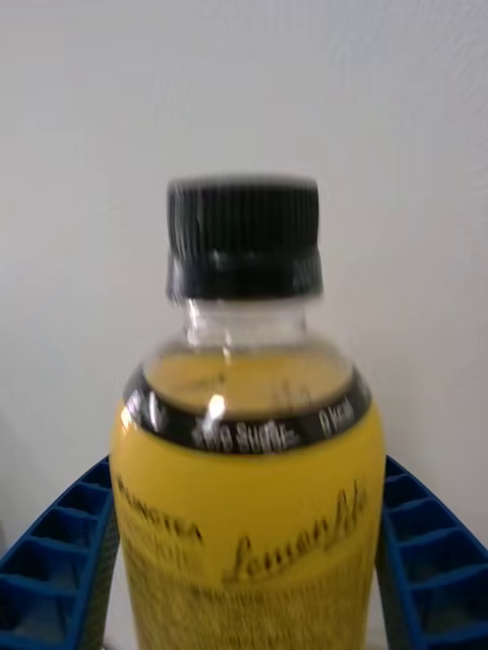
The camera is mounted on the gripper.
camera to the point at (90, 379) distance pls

It's 34.1 cm away.

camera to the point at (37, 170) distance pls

It's 28.5 cm away.

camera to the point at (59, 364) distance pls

It's 35.8 cm away.

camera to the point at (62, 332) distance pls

It's 33.7 cm away.

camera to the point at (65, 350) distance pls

It's 34.5 cm away.

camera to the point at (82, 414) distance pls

It's 36.9 cm away.

